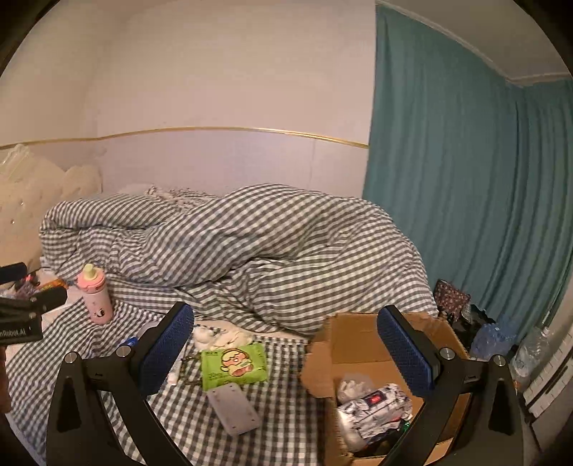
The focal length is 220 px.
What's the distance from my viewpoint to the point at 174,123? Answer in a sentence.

The camera is separated from the point at 174,123 by 117.4 centimetres.

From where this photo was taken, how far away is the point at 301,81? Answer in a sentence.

By my estimate, the point at 301,81 is 108.1 centimetres from the camera.

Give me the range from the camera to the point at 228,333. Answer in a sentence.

The z-distance from the camera to the point at 228,333 is 45.1 centimetres.

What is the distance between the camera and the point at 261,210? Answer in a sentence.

The range from the camera to the point at 261,210 is 48.4 centimetres.

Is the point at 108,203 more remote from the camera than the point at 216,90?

no

